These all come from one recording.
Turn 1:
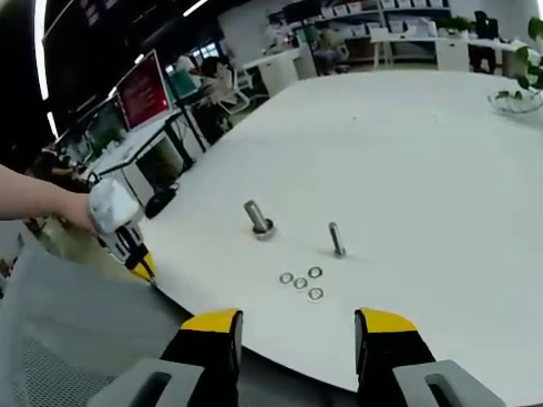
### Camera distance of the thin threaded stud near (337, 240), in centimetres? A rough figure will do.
28 centimeters

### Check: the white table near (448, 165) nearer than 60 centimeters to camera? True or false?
true

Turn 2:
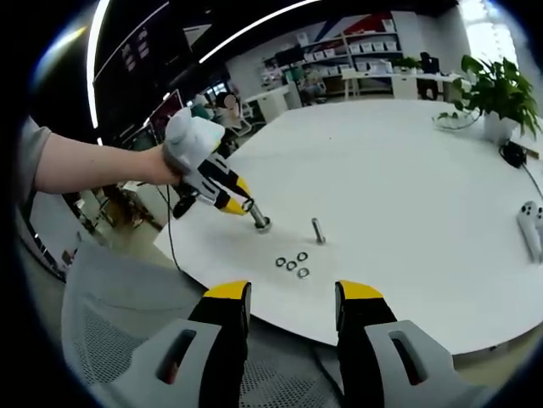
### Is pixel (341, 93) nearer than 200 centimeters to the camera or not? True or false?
false

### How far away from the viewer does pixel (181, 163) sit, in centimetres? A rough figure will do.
21 centimeters

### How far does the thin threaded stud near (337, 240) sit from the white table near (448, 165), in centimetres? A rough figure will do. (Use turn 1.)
27 centimeters

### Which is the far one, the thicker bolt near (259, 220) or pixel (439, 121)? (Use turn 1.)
pixel (439, 121)

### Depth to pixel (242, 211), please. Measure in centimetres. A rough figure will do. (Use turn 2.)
31 centimeters

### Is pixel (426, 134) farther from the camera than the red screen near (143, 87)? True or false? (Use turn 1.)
false

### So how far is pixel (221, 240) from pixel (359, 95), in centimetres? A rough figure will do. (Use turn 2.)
518 centimeters

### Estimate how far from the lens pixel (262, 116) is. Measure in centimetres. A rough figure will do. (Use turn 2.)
386 centimeters

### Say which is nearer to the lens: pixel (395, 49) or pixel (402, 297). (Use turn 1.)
pixel (402, 297)

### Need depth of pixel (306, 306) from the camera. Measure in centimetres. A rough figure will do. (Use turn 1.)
26 centimeters

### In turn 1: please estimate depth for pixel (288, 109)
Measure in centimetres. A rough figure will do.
85 centimeters

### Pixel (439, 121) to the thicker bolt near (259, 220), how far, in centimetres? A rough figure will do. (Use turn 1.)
50 centimeters

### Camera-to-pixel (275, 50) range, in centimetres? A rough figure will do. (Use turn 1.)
474 centimeters

